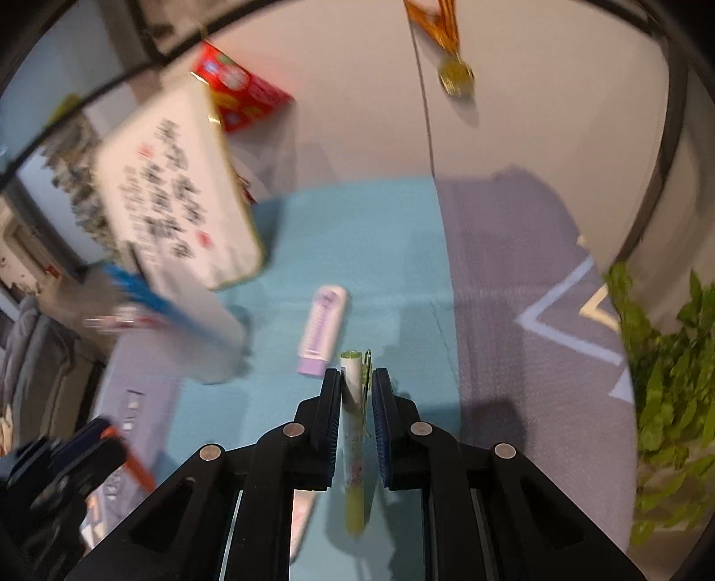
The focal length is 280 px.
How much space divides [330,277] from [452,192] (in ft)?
0.581

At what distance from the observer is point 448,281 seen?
0.223 m

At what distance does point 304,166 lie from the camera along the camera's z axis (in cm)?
52.7

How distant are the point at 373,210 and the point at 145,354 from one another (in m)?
0.328

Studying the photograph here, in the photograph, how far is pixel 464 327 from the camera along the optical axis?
19.7 cm

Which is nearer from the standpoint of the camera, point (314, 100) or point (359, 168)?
point (314, 100)

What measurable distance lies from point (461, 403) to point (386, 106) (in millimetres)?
471

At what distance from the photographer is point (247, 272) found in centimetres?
28.0

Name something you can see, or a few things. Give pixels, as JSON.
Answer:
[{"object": "plant", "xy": [662, 358]}]

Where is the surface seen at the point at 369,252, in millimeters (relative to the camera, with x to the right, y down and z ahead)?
(14, -51, 264)

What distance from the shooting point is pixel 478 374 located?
174 mm

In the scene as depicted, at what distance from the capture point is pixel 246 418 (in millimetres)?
195

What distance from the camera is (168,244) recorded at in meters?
0.258

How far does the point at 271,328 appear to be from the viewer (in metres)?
0.240

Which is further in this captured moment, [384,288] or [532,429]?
[384,288]

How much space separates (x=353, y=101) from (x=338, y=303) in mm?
399

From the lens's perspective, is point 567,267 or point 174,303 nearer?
point 174,303

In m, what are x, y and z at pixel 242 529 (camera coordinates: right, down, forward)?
(-0.023, 0.046, 0.039)
